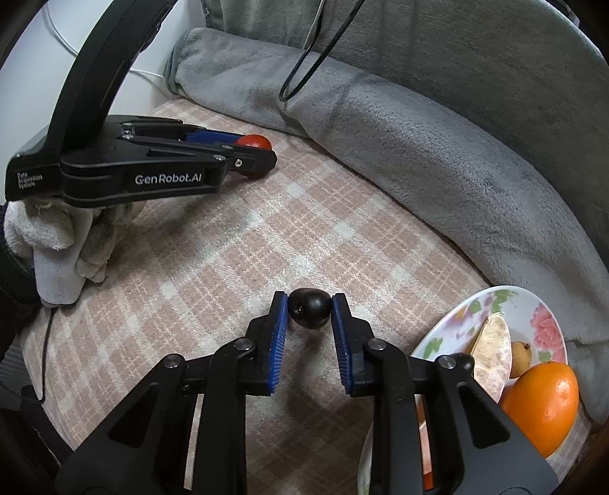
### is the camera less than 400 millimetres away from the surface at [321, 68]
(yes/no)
Yes

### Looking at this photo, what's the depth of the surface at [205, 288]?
141 millimetres

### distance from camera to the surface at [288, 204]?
169 millimetres

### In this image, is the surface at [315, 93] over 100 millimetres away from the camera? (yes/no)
Yes

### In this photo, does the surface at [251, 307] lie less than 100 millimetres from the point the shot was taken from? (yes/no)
No

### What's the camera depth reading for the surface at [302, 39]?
165 millimetres

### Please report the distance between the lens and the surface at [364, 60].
148 millimetres

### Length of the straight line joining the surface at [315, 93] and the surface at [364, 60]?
57 millimetres

